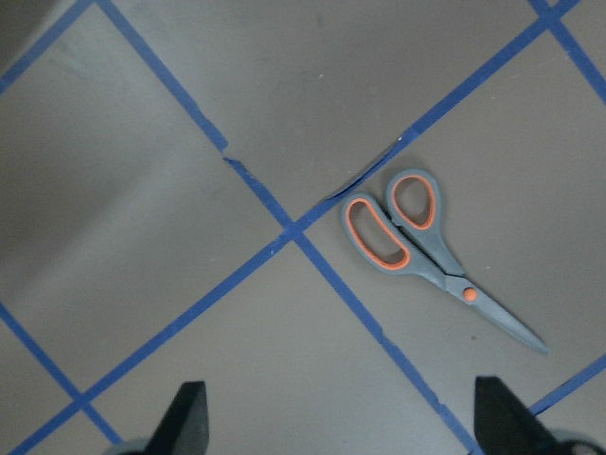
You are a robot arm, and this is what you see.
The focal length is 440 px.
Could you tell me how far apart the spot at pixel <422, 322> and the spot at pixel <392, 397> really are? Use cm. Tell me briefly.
Straight line: 6.8 cm.
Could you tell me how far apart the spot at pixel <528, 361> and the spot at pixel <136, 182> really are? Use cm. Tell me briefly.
Straight line: 34.2 cm.
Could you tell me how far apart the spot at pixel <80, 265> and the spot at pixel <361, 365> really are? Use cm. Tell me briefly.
Straight line: 24.5 cm.
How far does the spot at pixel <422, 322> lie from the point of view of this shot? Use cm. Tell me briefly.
Roughly 34.9 cm from the viewpoint.
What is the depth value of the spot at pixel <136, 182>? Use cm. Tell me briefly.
Looks like 35.0 cm.
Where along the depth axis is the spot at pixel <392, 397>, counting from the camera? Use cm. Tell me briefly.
Roughly 36.0 cm.
